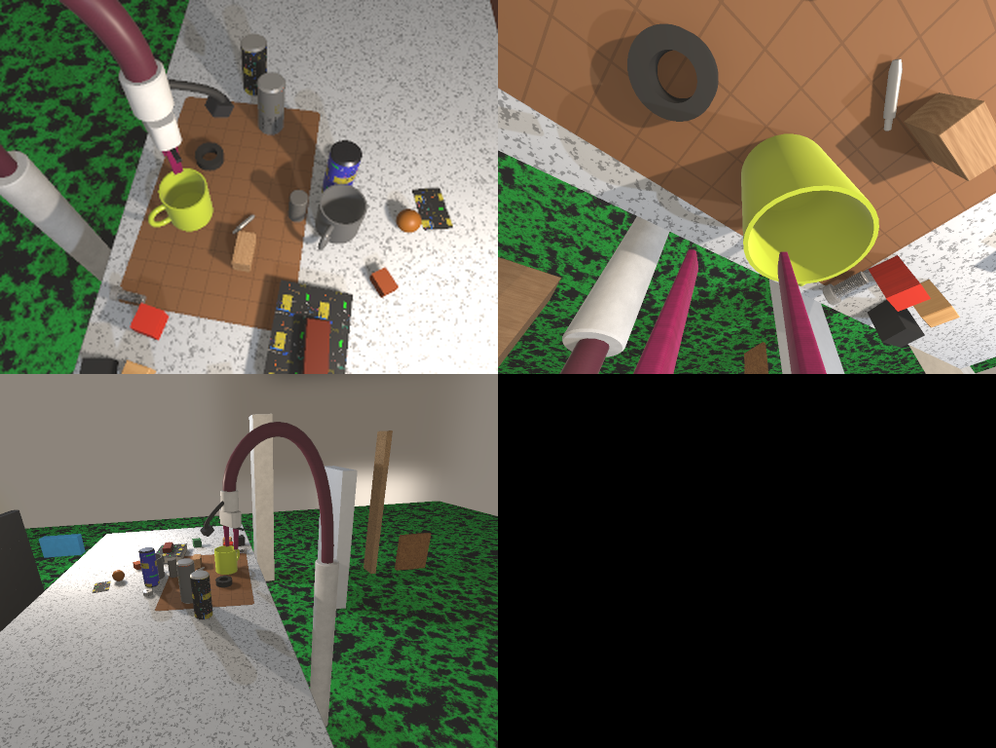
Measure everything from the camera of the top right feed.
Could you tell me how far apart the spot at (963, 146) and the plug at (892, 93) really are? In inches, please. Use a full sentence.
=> Taking depth into account, the spot at (963, 146) and the plug at (892, 93) are 2.5 inches apart.
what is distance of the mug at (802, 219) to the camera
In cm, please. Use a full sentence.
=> From the lens, the mug at (802, 219) is about 20.7 centimetres away.
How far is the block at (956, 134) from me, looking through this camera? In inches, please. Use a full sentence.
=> Along the camera's viewing axis, the block at (956, 134) is 6.0 inches out.
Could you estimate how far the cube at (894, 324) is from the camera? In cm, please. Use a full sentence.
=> In this image, the depth of the cube at (894, 324) is roughly 30.7 centimetres.
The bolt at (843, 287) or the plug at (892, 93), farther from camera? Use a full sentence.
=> For the bolt at (843, 287) versus the plug at (892, 93), the deeper object is the bolt.
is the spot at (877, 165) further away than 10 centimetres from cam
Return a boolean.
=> True
